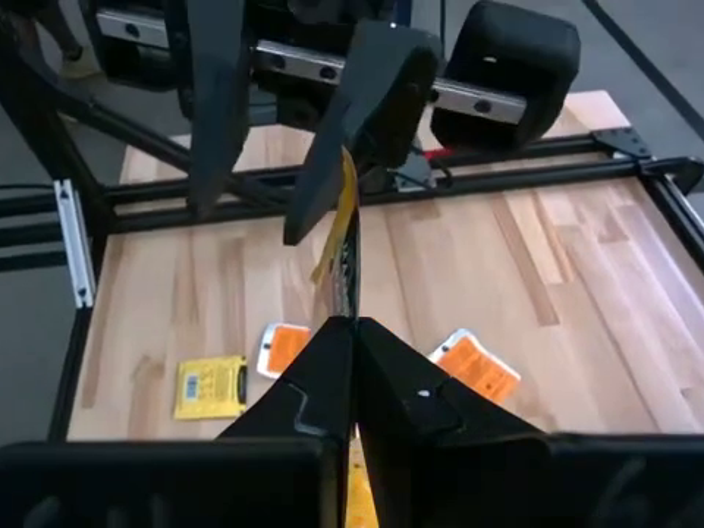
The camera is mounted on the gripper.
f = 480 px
| the surface at (22, 320) distance from viewpoint | 147 cm |
| distance from camera to the surface at (144, 313) | 55 cm |
| nearer to lens (the surface at (141, 478) / the surface at (659, 282)) | The surface at (141, 478) |
| the surface at (619, 299) depth | 56 cm |
